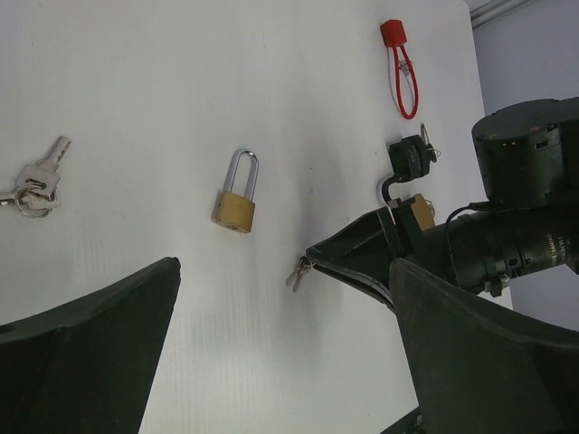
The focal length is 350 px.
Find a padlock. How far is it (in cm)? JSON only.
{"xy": [236, 210], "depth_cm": 28.2}
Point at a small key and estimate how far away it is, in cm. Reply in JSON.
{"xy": [41, 174], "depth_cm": 20.5}
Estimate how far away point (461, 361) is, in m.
0.088
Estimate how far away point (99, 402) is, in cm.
8.8
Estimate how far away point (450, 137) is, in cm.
59.9
